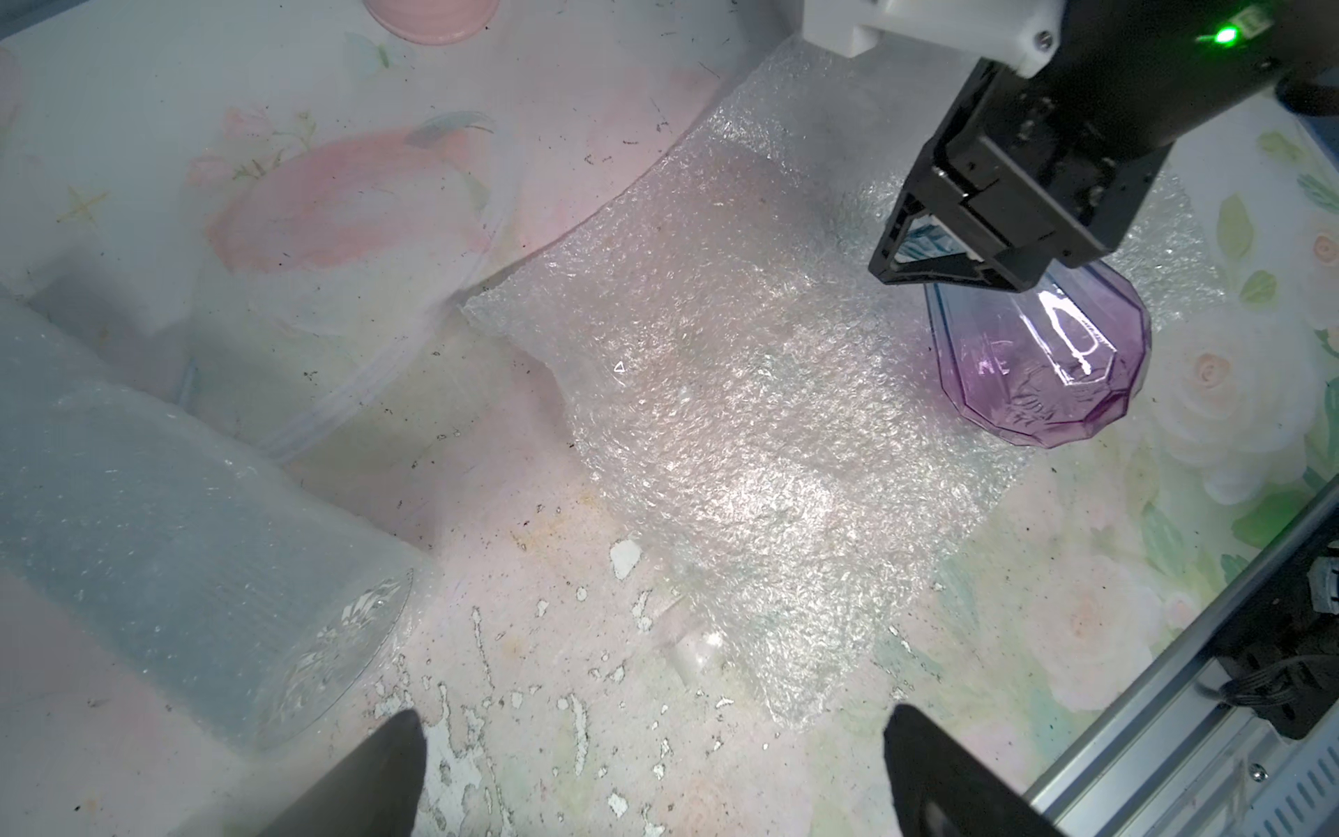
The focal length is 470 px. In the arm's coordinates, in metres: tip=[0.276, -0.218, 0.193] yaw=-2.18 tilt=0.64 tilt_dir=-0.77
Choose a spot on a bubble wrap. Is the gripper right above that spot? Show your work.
Bubble wrap: at (783, 455)
Spot straight below the gripper: (619, 593)
Gap right in the image: about 0.102 m
Gap up in the image: about 0.076 m
Image right, in the arm's axes = (cos(yaw), sin(yaw)) = (cos(-2.18), sin(-2.18)) = (-0.572, -0.820)
Image up, in the arm's axes = (-sin(yaw), cos(yaw)) = (0.820, -0.572)
Move = gap right * image right + gap up * image up = 0.102 * (-0.572, -0.820) + 0.076 * (0.820, -0.572) = (0.004, -0.127) m
Goal = tip + move = (0.276, -0.218) + (0.004, -0.127) = (0.280, -0.345) m
Distance to move = sqrt(0.004^2 + (-0.127)^2) = 0.127 m
Lined up (within 0.02 m)? 0.127 >= 0.02, so no
